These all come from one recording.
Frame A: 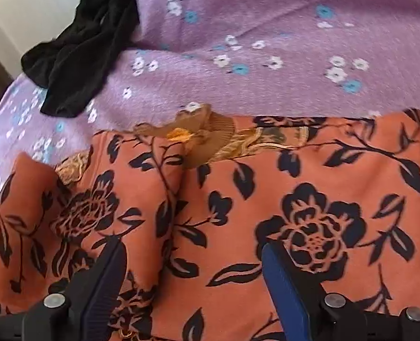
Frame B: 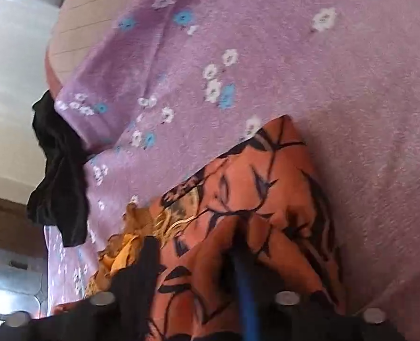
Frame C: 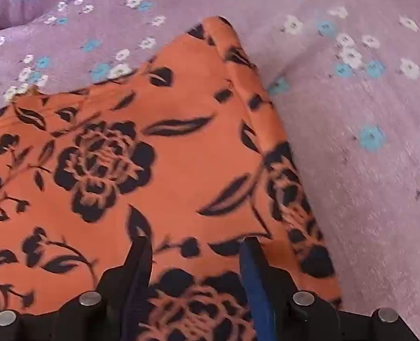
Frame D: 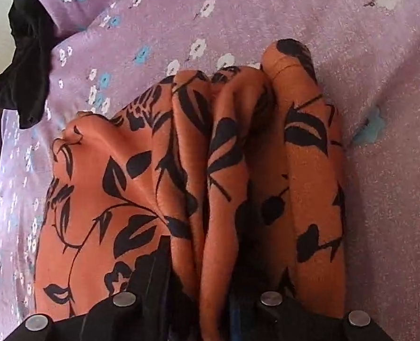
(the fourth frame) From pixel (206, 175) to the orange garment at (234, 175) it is 1 centimeter.
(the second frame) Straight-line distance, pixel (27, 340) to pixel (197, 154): 22 centimeters.
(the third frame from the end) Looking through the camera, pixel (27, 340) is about 6 centimeters away.
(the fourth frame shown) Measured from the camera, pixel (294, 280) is 10 centimeters away.
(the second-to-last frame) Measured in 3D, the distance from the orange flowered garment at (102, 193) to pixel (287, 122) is 13 centimeters.
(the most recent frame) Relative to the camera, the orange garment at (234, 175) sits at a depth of 10 centimeters.
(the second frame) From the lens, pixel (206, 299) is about 10 centimeters away.
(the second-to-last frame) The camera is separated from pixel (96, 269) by 15 centimeters.
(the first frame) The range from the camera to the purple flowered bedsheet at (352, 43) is 31 centimeters.
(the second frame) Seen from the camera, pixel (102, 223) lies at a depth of 44 centimeters.
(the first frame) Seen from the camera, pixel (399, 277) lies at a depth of 13 centimeters.
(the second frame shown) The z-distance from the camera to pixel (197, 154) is 27 centimeters.
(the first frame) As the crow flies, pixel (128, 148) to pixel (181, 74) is 18 centimeters.
